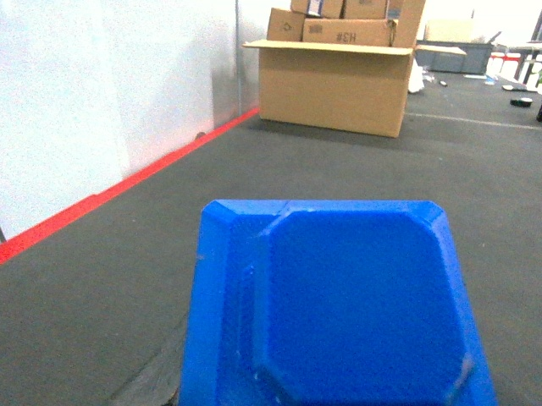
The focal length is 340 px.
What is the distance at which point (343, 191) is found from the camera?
0.714m

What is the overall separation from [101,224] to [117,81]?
0.302 metres

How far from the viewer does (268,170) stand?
0.802m

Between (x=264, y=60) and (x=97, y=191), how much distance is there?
0.671 metres

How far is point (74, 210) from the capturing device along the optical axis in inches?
24.50

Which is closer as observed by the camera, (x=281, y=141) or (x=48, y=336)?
(x=48, y=336)

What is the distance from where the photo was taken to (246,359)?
0.209 ft

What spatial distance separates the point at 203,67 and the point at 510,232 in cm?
84.0

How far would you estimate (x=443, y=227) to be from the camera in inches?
2.60

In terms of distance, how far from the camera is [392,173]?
31.72 inches

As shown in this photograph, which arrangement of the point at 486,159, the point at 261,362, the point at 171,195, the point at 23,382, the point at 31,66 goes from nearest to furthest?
the point at 261,362 → the point at 23,382 → the point at 31,66 → the point at 171,195 → the point at 486,159

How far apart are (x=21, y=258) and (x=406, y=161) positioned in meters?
0.821

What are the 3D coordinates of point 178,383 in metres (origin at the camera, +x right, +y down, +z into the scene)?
(-0.021, 0.036, 0.070)

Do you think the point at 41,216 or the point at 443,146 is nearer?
the point at 41,216

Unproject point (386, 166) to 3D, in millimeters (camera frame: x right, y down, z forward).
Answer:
(265, -112, 843)

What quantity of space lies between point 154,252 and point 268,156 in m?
0.444

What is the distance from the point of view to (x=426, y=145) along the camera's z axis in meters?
1.007

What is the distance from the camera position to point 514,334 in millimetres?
392

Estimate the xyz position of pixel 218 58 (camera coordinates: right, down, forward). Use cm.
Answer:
(-18.0, -46.3, 102.9)

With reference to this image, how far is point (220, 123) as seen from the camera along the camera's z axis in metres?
1.113

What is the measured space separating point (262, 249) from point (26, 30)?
641 millimetres

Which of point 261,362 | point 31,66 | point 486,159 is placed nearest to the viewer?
point 261,362

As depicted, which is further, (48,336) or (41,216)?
(41,216)
